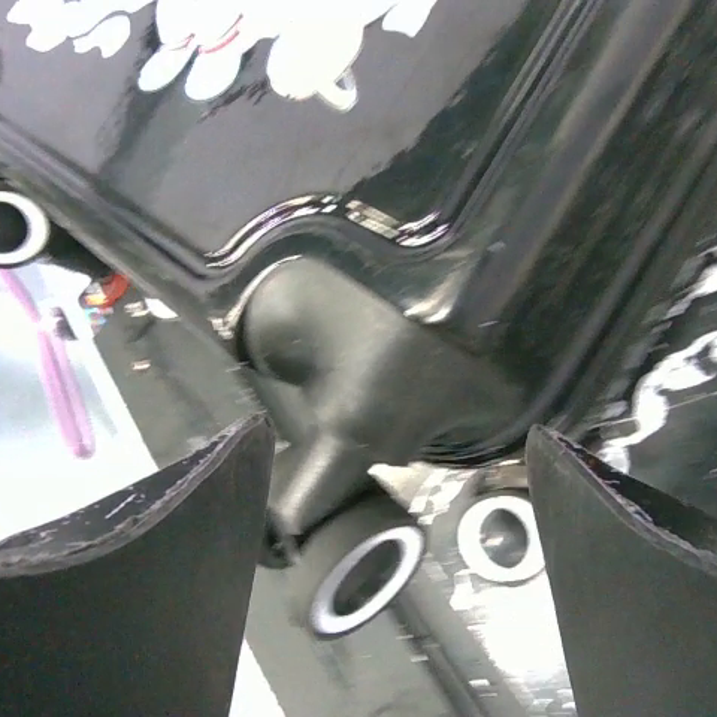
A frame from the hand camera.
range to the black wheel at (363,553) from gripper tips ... 2.5 inches
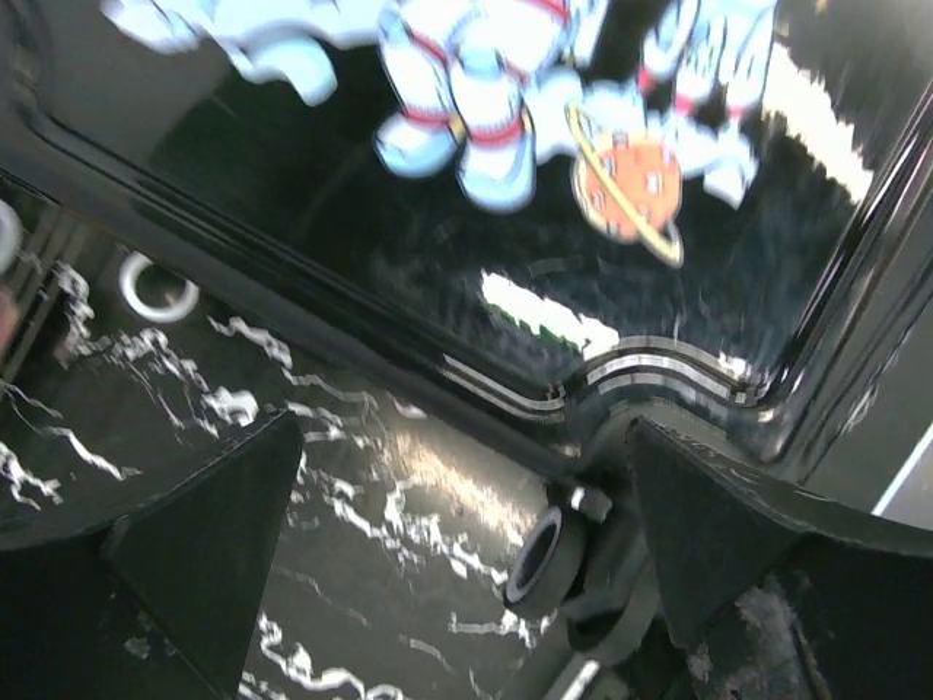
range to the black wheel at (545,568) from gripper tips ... 4.2 inches
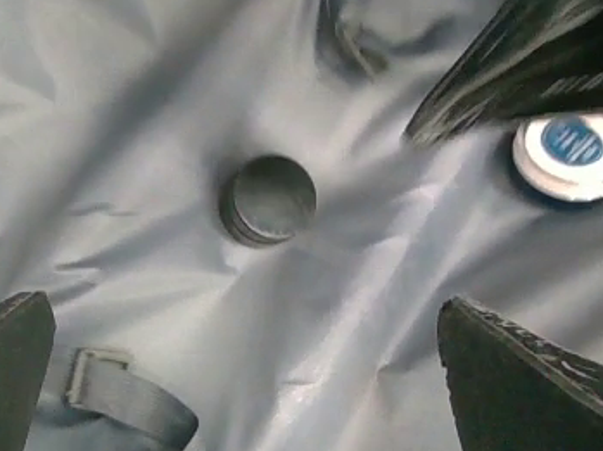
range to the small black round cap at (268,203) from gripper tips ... 7.9 inches
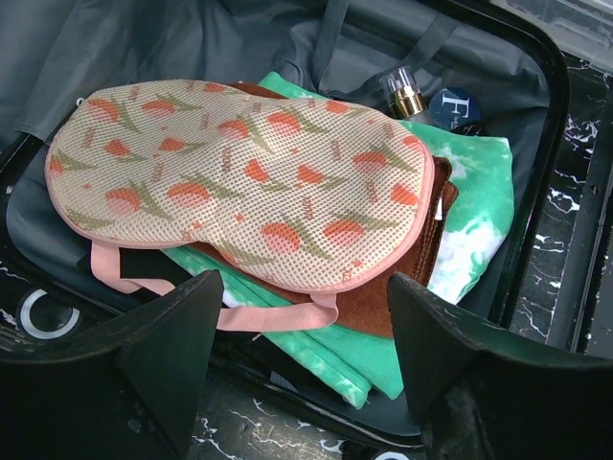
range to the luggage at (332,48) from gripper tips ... 14.0 inches
